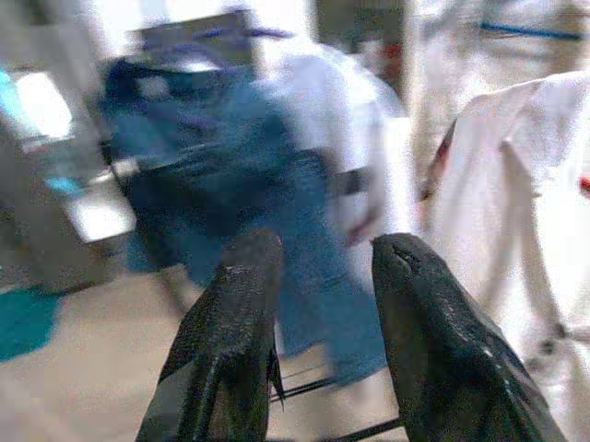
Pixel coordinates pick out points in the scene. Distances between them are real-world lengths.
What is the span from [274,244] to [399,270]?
0.093ft

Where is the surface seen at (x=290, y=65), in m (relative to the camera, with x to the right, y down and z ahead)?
(-0.008, -0.151, 0.353)

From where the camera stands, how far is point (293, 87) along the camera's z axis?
35.9 cm

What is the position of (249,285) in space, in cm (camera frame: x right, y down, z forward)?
(-0.9, 1.2, 6.9)

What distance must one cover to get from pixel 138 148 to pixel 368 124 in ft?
0.85

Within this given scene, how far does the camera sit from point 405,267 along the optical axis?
0.08 metres

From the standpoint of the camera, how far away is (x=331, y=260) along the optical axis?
0.40m

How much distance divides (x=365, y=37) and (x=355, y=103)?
65.8 centimetres

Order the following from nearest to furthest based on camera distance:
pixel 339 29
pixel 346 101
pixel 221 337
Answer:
pixel 221 337, pixel 346 101, pixel 339 29

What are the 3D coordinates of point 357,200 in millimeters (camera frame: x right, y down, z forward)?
(61, -24, 389)

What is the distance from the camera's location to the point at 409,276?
73 mm

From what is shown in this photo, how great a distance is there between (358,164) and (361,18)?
0.65m

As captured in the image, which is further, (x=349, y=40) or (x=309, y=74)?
(x=349, y=40)

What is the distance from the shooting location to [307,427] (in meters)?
0.86

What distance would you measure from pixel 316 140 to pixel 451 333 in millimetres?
326

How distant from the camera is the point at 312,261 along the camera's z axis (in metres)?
0.40

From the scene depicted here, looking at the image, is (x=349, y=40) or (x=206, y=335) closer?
(x=206, y=335)

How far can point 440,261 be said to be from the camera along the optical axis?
3.00 inches

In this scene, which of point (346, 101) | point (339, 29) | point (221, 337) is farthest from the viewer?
point (339, 29)

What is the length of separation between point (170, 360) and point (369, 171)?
0.33 metres

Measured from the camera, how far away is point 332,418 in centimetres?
86.7

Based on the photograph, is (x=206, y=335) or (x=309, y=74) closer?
(x=206, y=335)

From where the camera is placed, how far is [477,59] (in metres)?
0.55
